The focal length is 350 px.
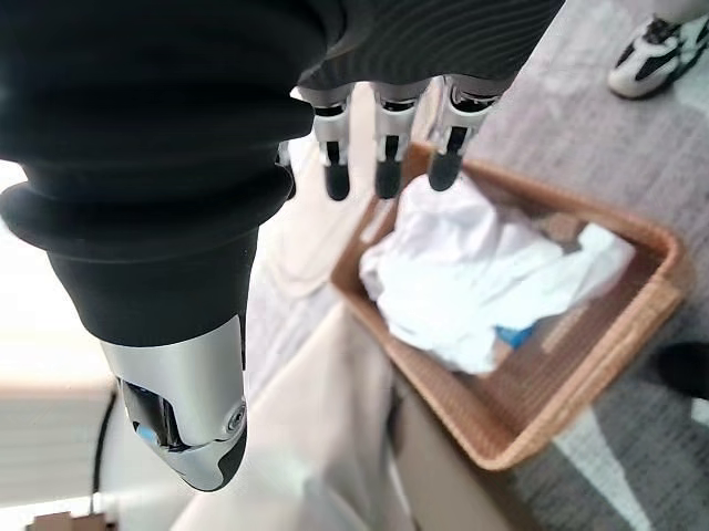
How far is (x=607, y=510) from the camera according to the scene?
0.454 m

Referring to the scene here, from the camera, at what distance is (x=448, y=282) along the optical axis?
430 millimetres

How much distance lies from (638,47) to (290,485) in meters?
0.763

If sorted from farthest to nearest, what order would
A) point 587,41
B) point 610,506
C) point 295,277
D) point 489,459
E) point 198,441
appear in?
point 295,277, point 587,41, point 610,506, point 489,459, point 198,441

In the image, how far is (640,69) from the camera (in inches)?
19.88

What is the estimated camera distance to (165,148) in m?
0.045

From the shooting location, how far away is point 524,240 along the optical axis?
1.338 ft

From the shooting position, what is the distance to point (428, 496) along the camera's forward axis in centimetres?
38.5

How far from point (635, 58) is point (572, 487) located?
0.632 m

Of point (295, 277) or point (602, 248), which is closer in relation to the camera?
point (602, 248)

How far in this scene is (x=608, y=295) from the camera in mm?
405

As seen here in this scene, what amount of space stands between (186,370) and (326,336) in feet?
1.544

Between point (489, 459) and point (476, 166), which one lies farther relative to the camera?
point (476, 166)

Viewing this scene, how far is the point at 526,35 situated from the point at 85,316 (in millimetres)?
121

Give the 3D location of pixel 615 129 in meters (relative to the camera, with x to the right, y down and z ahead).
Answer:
(0.436, -0.237, 0.548)

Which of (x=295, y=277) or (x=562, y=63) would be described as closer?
(x=562, y=63)

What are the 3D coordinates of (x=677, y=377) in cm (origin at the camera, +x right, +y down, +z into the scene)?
(42.0, 12.1, 42.7)

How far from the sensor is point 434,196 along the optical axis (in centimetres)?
47.5

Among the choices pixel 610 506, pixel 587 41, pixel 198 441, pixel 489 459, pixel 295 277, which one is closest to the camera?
pixel 198 441

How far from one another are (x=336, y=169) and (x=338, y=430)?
13.20 inches

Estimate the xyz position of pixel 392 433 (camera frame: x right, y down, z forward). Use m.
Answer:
(0.068, 0.194, 0.440)

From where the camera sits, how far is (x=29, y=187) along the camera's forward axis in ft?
0.154

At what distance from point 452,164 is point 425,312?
307 mm
